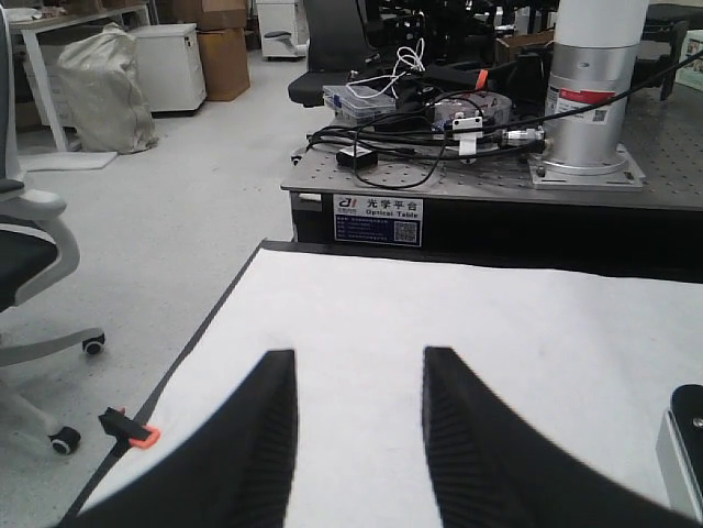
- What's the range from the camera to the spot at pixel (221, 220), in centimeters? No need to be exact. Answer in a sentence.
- Looking through the camera, the spot at pixel (221, 220) is about 253cm away.
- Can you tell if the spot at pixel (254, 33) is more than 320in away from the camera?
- no
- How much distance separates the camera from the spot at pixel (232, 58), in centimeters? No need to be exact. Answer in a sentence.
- From where the picture was taken, the spot at pixel (232, 58) is about 466cm away.
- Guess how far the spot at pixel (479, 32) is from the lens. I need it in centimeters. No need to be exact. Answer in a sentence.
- From the viewpoint of this photo, the spot at pixel (479, 32) is 120cm away.
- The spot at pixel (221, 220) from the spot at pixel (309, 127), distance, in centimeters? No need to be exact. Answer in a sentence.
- The distance from the spot at pixel (221, 220) to the spot at pixel (309, 127) is 143cm.
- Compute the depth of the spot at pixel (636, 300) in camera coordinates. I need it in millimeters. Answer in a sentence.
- In camera coordinates, the spot at pixel (636, 300) has a depth of 554mm.
